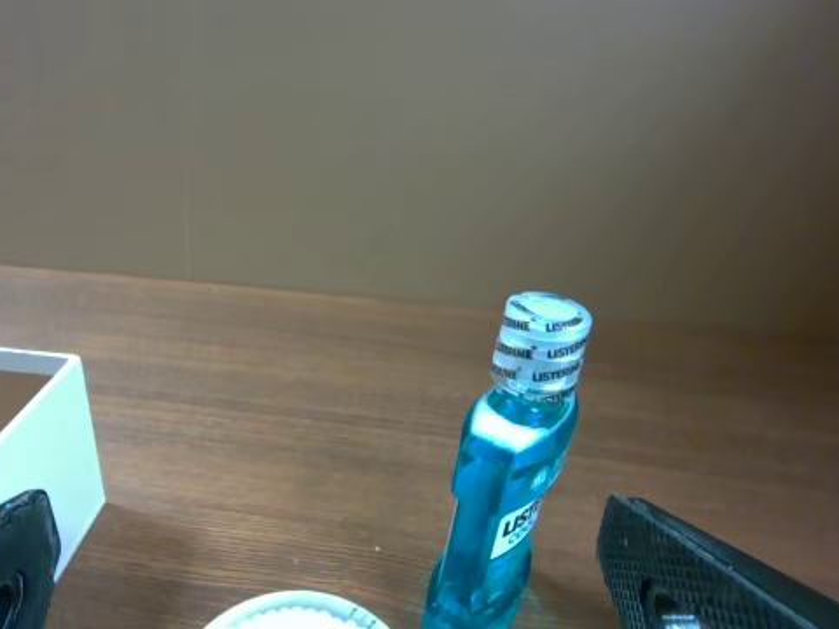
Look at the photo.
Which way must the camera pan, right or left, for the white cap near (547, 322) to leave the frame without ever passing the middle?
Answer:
left
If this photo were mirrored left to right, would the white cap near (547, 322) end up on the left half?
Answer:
yes
